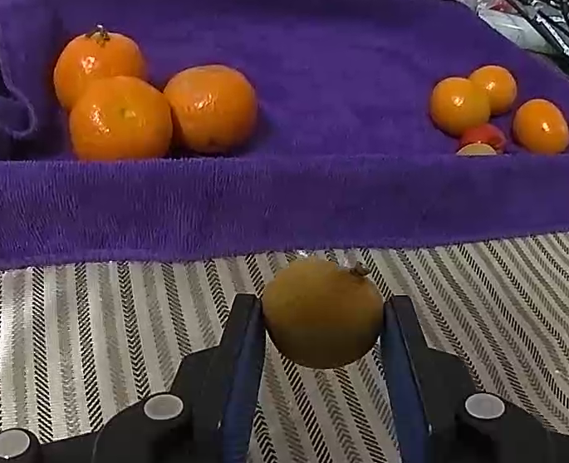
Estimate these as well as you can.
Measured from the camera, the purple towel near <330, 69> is 0.298m away.
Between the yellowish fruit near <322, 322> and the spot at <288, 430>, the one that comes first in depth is the yellowish fruit near <322, 322>.
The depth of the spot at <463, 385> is 0.087m.
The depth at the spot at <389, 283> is 0.196m.
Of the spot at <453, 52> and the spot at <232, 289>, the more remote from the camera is the spot at <453, 52>.
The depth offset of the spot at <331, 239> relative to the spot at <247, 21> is -0.120m.
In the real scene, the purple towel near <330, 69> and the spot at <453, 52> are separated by 0.113m, point to point.
